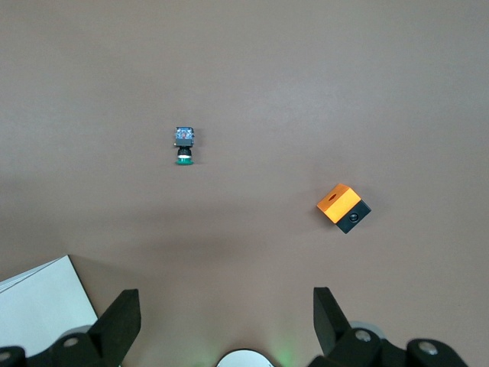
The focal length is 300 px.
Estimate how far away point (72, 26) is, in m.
0.623
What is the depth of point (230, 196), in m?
0.663
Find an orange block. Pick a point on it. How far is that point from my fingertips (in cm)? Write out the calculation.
Where the fingertips would meet: at (226, 292), depth ~ 16.4 cm
Orange block: at (341, 198), depth ~ 58.3 cm
Ahead = object depth - fingertip depth = 58.3 - 16.4 = 41.9 cm
Right of the fingertips ~ 19.9 cm
Down from the fingertips ~ -3.3 cm
Total distance = sqrt(ahead**2 + right**2 + down**2) = sqrt(41.9**2 + 19.9**2 + (-3.3)**2) = 46.5 cm
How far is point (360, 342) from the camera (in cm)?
10.1
